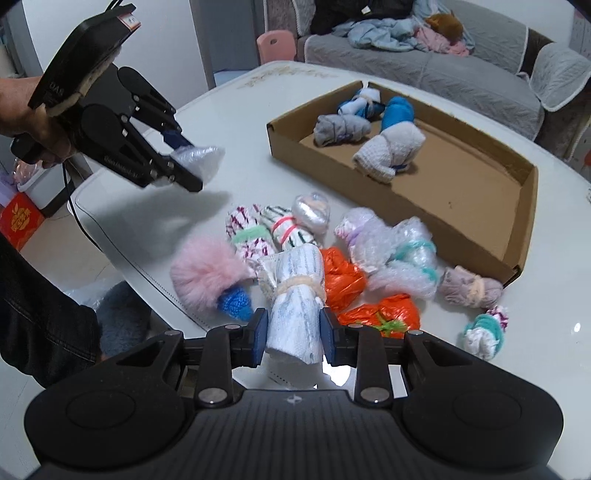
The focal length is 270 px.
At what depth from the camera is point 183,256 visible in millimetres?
198

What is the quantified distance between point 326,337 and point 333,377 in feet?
0.330

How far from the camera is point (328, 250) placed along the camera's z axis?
223mm

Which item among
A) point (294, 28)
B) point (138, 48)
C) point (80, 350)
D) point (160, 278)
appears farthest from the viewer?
point (294, 28)

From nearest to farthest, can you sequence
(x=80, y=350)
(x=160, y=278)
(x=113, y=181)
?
1. (x=160, y=278)
2. (x=80, y=350)
3. (x=113, y=181)

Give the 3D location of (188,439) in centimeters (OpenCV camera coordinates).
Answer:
(-2.1, 3.6, 4.1)

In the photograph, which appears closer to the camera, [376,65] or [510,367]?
[510,367]

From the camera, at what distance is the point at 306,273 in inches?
5.75

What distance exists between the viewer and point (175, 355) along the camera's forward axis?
0.247 ft

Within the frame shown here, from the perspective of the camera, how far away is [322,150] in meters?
0.338

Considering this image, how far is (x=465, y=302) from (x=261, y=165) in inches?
10.99

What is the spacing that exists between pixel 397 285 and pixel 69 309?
0.451 meters

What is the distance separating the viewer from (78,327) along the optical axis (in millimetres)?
314

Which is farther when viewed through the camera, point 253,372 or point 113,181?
point 113,181

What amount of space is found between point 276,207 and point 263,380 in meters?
0.155

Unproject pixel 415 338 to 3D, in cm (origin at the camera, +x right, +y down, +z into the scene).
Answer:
(4.1, 3.0, 8.5)

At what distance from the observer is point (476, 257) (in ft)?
0.690

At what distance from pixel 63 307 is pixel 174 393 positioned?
41.5cm

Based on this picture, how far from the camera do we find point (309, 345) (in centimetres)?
12.4

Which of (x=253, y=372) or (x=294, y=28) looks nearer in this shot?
(x=253, y=372)

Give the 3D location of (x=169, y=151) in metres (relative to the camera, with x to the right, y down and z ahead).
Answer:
(-0.198, -0.157, 0.377)

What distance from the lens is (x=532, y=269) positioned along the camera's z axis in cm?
22.9

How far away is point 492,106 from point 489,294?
1061mm
